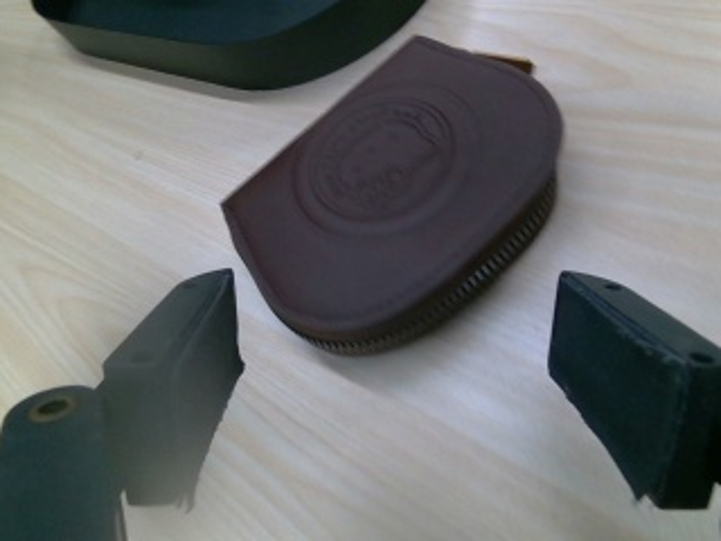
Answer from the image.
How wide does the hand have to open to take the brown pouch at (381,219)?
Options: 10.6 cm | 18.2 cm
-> 10.6 cm
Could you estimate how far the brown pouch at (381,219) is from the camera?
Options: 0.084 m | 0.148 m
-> 0.148 m
